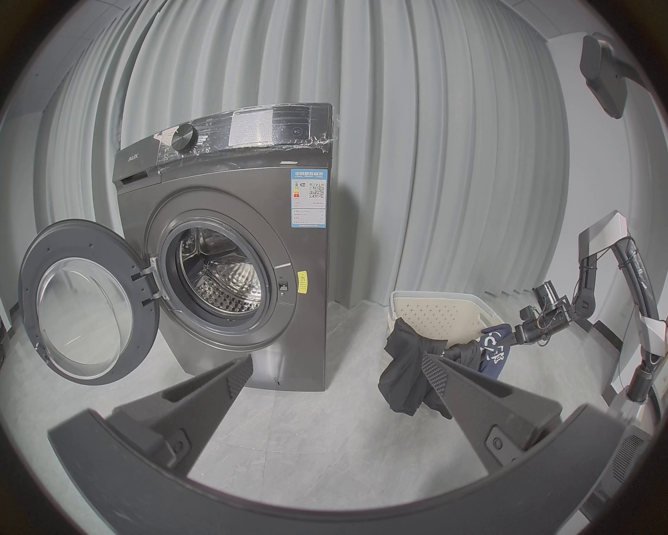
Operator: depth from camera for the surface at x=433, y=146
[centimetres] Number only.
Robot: 75.4
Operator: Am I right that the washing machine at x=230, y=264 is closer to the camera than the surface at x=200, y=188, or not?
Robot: No.
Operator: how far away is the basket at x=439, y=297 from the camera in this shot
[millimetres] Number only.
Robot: 625
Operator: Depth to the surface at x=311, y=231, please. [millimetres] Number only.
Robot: 349
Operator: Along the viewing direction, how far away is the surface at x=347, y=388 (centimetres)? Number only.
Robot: 61.5
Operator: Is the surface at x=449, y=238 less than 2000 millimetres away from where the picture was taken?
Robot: Yes.
